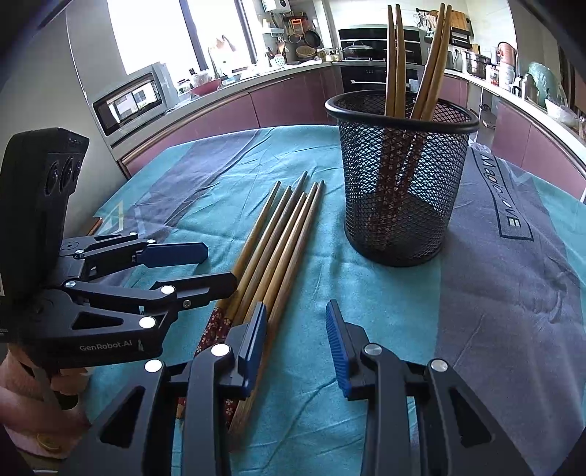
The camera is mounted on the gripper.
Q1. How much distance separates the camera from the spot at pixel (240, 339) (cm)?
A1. 9.2 centimetres

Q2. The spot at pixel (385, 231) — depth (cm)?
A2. 12.9 centimetres

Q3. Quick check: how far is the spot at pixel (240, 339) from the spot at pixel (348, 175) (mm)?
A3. 107 millimetres

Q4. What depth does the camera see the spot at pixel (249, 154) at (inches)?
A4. 11.7 inches

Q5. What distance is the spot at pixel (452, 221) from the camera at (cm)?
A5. 15.2 centimetres

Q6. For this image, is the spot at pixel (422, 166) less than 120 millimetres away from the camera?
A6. Yes

